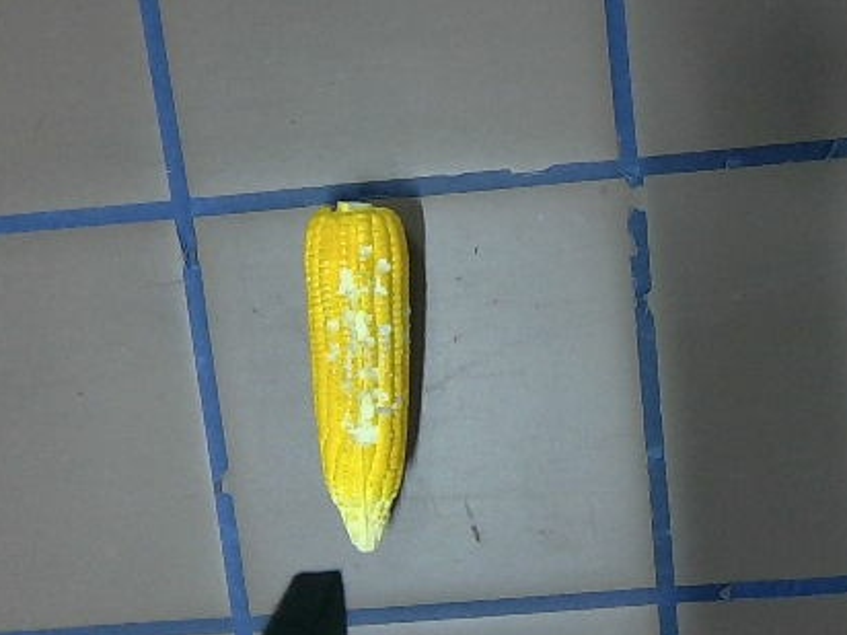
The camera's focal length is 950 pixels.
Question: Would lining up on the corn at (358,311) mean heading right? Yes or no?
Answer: No

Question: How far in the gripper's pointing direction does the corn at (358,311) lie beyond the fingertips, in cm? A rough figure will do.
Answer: Approximately 30 centimeters

